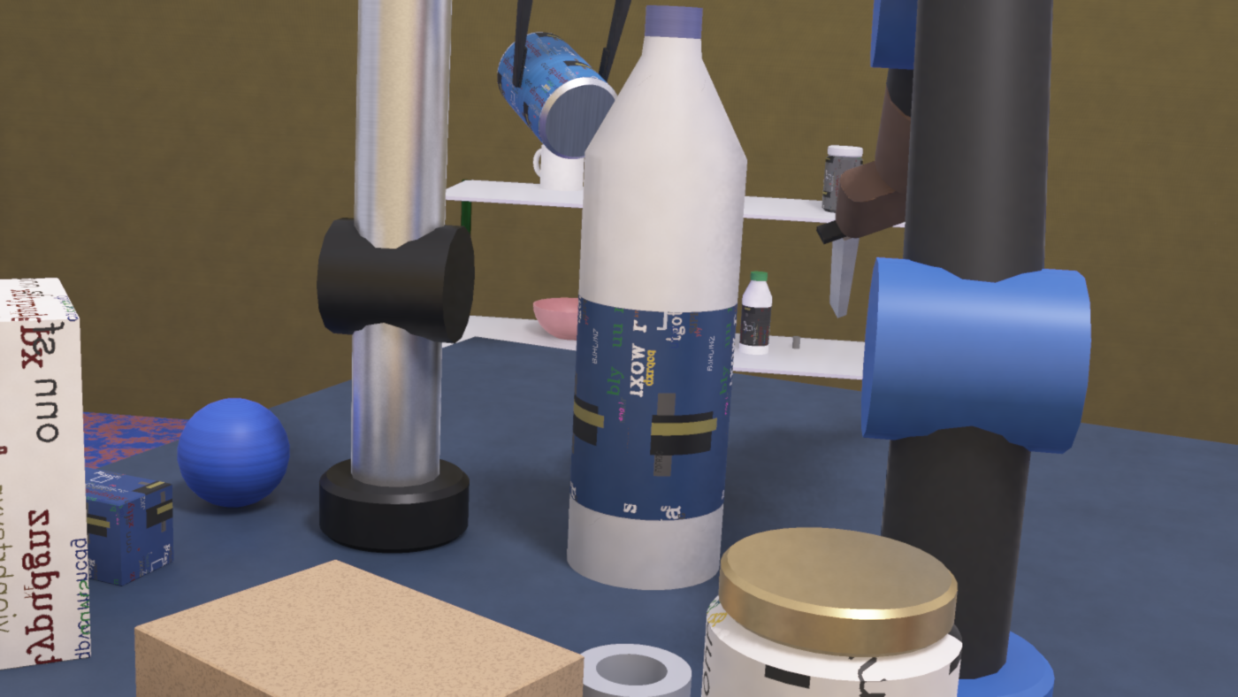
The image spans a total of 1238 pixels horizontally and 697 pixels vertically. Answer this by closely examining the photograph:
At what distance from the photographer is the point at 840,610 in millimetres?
405

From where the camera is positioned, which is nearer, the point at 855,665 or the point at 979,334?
the point at 855,665

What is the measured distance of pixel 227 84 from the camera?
11.635ft

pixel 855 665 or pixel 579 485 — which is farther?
pixel 579 485

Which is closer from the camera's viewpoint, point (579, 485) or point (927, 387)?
point (927, 387)

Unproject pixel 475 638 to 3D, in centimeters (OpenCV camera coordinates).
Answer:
(-5.8, 11.8, 56.3)

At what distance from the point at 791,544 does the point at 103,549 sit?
16.71 inches

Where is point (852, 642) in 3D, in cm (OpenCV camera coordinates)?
(6.8, 8.6, 40.6)

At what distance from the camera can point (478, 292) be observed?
141.71 inches

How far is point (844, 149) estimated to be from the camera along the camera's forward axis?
2.34 meters

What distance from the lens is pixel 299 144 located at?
11.686 ft

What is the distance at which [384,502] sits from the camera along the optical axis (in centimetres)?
78.1

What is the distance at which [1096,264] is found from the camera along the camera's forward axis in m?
3.44

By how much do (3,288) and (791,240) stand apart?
2938 millimetres

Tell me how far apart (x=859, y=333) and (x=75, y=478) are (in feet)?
9.95

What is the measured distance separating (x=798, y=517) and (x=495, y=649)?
373mm

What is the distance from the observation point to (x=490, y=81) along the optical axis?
11.428 ft
